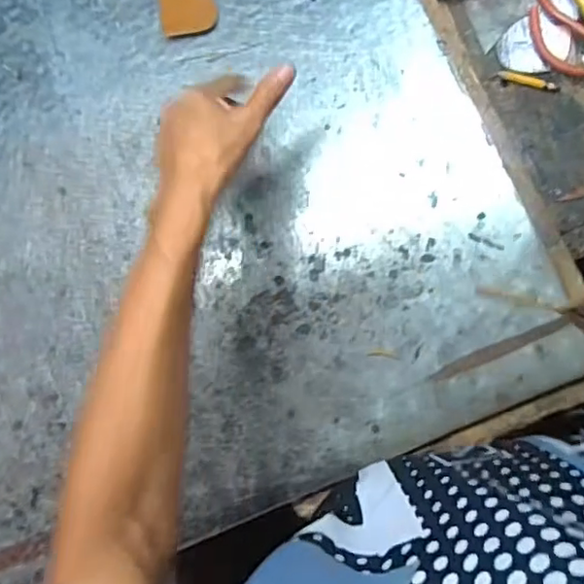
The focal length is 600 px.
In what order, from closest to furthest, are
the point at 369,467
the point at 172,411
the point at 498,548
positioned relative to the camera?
the point at 498,548
the point at 172,411
the point at 369,467

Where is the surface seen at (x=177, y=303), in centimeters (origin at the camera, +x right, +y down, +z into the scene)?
(-7.7, 0.7, 42.9)

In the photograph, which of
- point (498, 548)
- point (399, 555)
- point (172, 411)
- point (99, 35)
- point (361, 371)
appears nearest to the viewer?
point (498, 548)

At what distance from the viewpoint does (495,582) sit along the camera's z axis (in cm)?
30.7

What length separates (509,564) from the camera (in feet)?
1.011

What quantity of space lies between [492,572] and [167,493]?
20.3 cm

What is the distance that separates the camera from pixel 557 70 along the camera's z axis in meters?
0.543

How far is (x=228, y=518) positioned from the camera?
1.845 ft

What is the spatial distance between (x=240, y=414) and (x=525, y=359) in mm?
262

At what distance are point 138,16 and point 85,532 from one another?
0.485 meters

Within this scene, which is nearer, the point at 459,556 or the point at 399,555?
the point at 459,556

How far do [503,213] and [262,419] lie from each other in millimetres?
289

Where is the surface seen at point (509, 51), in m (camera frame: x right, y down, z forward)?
(0.215, -0.238, 0.554)

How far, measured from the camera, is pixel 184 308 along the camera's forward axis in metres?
0.437

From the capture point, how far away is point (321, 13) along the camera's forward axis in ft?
1.884

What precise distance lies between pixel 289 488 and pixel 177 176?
0.291 metres

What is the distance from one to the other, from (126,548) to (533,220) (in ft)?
1.317

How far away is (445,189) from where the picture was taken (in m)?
0.537

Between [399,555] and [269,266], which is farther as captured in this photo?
[269,266]

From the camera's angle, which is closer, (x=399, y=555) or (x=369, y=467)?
(x=399, y=555)

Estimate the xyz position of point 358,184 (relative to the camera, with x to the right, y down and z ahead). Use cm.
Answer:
(6.3, -10.3, 55.8)

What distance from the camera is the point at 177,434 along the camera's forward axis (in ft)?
1.369

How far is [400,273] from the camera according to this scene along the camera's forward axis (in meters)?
0.542
